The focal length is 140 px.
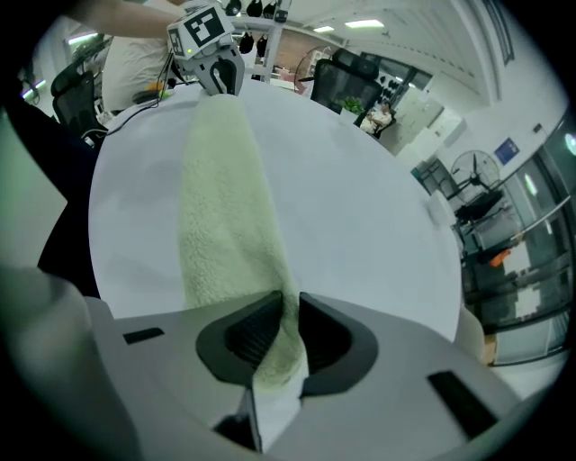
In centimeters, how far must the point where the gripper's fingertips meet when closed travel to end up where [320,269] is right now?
4.3

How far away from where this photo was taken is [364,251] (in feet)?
0.488

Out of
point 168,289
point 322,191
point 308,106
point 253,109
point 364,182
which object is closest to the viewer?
point 168,289

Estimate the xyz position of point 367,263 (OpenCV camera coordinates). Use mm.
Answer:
(91, 42, 143)

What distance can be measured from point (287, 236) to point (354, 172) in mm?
185

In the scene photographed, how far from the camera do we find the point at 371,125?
2.097 meters

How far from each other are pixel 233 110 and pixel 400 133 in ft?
11.182

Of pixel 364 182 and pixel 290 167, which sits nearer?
pixel 290 167

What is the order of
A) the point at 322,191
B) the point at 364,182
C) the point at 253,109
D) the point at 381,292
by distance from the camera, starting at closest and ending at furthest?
the point at 381,292, the point at 322,191, the point at 364,182, the point at 253,109

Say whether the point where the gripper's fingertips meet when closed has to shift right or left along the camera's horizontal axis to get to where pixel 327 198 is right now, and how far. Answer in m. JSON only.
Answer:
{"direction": "right", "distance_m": 0.056}

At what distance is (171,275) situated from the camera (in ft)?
0.320

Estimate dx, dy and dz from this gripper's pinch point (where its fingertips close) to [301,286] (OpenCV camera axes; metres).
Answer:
(0.018, 0.001, 0.010)

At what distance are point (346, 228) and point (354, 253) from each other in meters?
0.032

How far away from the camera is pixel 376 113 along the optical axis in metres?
1.930

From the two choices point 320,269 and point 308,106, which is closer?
point 320,269

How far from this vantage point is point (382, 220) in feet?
0.605

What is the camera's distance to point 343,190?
18.8 centimetres

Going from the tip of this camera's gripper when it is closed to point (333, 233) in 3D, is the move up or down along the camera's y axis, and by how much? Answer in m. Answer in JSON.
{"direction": "up", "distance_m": 0.046}

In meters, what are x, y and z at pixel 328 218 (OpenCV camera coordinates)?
(0.046, -0.010, 0.157)

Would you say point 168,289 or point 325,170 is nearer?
point 168,289

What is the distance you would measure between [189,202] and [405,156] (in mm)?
3327

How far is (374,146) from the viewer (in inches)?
13.19

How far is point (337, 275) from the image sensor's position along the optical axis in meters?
0.127

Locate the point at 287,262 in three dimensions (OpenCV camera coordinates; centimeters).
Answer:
(-0.2, 3.2, 11.9)

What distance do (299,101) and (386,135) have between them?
3261mm

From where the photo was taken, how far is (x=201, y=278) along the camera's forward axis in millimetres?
100

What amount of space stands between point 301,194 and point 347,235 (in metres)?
0.075
